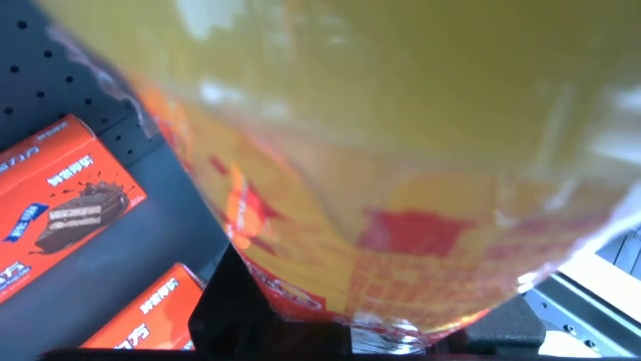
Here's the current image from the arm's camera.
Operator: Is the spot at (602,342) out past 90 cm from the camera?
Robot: Nope
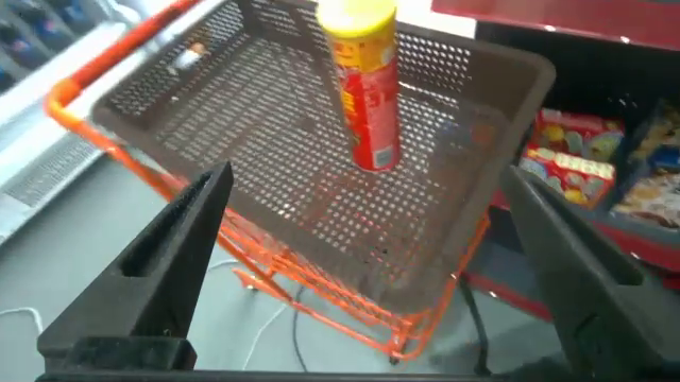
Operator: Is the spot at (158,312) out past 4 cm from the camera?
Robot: Yep
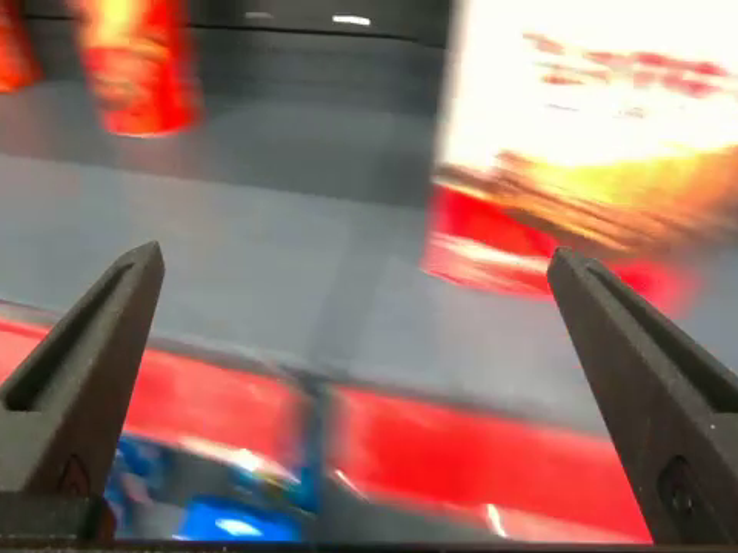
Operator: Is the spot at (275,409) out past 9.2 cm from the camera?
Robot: Yep
